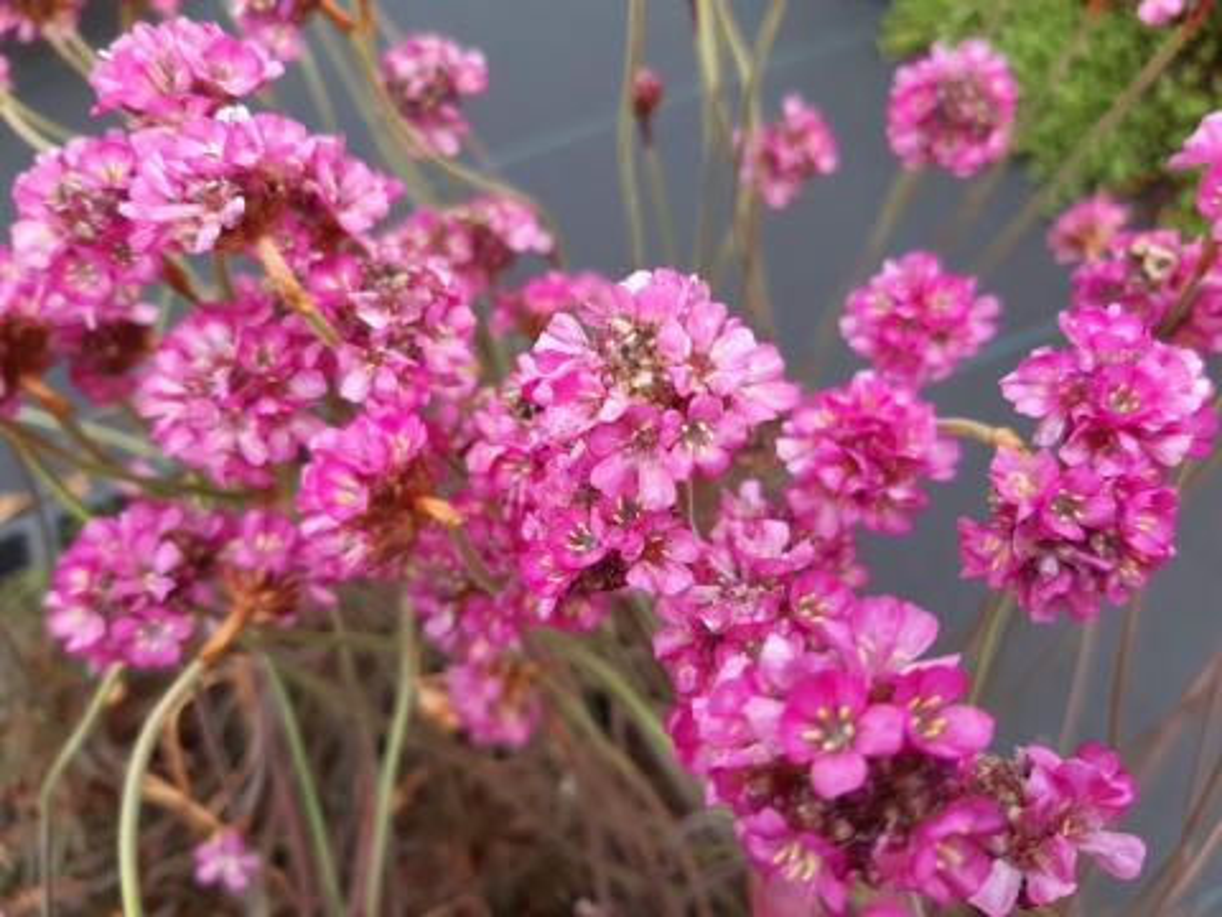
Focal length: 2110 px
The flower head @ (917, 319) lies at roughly 260 mm from the camera.
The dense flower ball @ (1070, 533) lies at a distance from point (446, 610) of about 82 mm.
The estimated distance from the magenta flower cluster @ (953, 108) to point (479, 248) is 70 mm.
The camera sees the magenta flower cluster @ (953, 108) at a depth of 297 mm.
